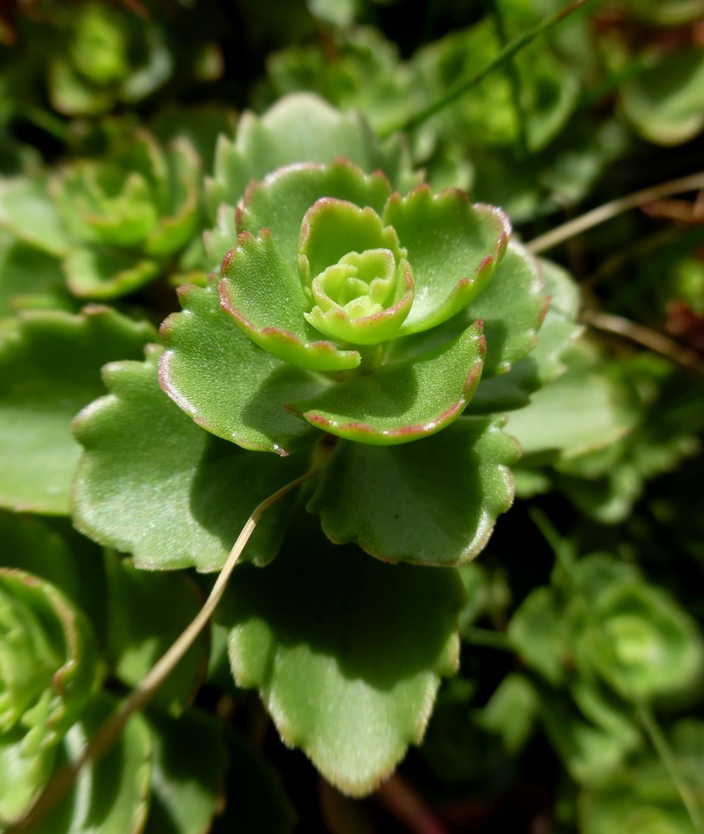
The real-world length of the sedum spurium rosette near x=343, y=381 comes to approximately 4.2 centimeters.
The estimated width of the leaf with red margin near x=342, y=650 is 1.5 centimeters.
The sedum spurium rosette near x=343, y=381 has a depth from the camera of 7.4 centimeters.
The z-distance from the camera to the leaf with red margin near x=342, y=650 is 7.3 centimeters.
